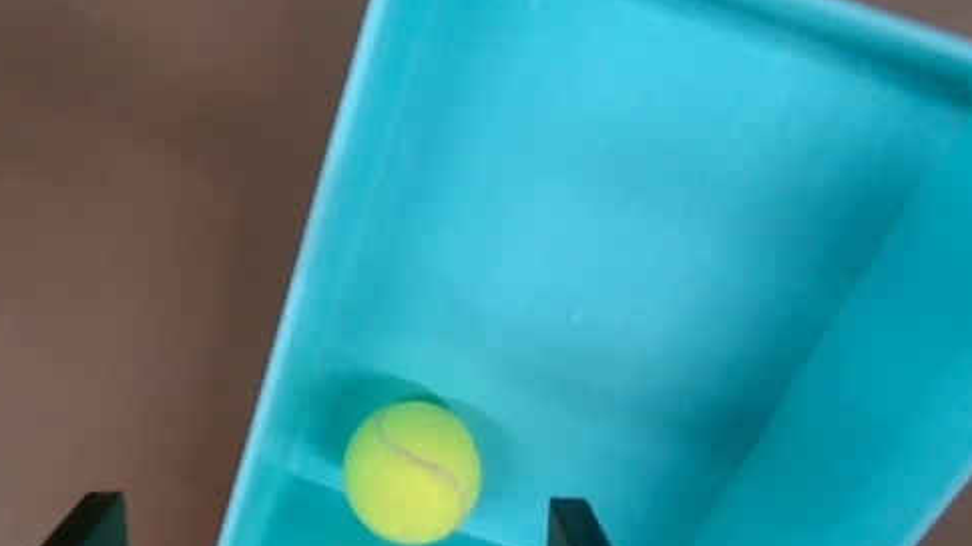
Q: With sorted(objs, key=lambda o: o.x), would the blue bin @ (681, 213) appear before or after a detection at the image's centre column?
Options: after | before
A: after
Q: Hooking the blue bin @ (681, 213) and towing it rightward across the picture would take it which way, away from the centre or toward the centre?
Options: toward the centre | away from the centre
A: away from the centre
